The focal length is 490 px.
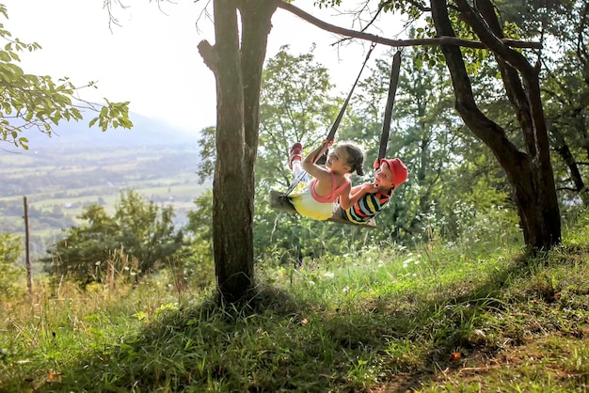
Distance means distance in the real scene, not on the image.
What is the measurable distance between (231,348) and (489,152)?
362 inches

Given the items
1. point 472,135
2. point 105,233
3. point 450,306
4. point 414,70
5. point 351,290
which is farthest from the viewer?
point 105,233

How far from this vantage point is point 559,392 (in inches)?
81.1

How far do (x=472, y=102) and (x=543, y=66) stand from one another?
253 inches

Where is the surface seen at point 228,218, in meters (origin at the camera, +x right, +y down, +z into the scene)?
(-0.46, 0.15, 3.36)

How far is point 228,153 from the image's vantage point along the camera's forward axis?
10.9 ft

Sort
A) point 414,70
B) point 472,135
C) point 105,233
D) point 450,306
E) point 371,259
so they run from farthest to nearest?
point 105,233 > point 414,70 > point 472,135 > point 371,259 > point 450,306

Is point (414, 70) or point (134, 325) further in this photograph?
point (414, 70)

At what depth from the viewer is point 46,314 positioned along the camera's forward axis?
3.84 meters

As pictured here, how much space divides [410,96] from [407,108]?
1.72ft

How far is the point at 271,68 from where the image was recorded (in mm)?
16312

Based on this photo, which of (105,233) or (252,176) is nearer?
(252,176)

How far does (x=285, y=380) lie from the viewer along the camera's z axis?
96.5 inches

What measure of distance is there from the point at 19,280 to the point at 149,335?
25.4 metres

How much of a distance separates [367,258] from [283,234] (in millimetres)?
11104

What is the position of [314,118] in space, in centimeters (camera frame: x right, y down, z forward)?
(72, -274, 1716)

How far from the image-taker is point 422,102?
54.7 feet

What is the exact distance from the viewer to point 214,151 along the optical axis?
1620 centimetres

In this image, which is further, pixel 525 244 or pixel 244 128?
pixel 525 244

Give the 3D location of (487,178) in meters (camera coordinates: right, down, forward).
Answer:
(4.30, -0.41, 10.79)

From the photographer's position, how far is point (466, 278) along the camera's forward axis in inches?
151

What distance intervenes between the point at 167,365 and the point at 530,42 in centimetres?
392

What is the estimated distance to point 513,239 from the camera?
6.04m
